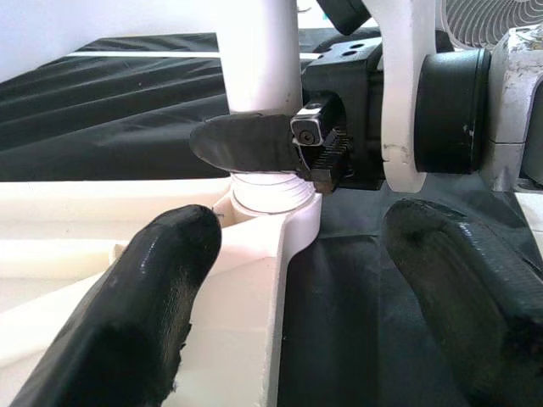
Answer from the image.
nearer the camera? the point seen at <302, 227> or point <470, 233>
Point <470, 233>.
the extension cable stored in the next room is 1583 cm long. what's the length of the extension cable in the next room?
1583 cm
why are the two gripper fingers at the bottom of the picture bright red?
they aren't red, they're black
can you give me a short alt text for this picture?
robot grippers working around a white tube at the corner of a white plastic piece, with black sheeting behind.
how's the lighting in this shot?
it's bright, with the white parts looking washed out in places.
